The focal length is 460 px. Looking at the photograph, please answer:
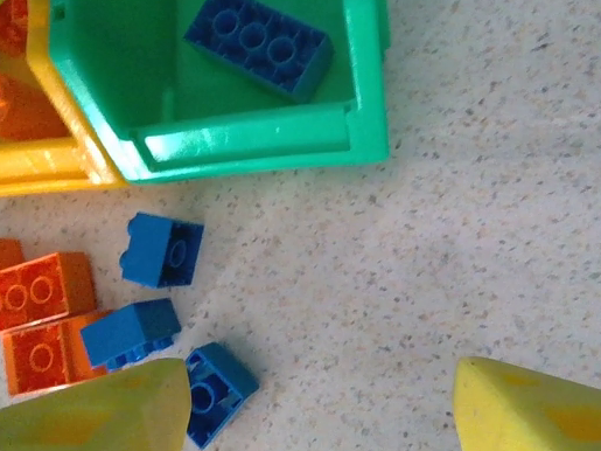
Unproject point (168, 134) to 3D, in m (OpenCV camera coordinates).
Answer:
(-0.055, -0.038, 0.191)

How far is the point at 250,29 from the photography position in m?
0.209

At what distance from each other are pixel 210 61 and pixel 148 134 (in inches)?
2.63

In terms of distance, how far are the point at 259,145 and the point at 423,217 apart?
0.081 m

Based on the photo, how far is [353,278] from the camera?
8.40 inches

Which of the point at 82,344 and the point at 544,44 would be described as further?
the point at 82,344

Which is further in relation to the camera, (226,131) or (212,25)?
(212,25)

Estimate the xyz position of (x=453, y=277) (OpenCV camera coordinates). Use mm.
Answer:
(68, 23, 202)

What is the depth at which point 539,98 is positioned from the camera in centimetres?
19.7

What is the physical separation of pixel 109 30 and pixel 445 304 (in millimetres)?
185

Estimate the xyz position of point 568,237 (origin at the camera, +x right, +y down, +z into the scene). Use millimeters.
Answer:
(114, 5, 190)

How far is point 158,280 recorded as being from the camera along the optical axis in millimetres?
207

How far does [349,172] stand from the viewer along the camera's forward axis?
0.217 meters

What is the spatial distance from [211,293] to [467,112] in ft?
0.493

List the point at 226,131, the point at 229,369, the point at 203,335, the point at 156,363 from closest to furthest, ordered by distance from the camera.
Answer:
1. the point at 156,363
2. the point at 226,131
3. the point at 229,369
4. the point at 203,335

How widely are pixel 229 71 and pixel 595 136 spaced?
17.4 centimetres

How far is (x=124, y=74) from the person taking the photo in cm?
19.9

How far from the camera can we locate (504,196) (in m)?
0.198

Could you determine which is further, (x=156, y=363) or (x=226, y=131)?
(x=226, y=131)

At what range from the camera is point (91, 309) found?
0.794 feet

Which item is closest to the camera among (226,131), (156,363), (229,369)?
(156,363)

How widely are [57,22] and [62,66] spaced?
0.016 meters

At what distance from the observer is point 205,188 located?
237 millimetres
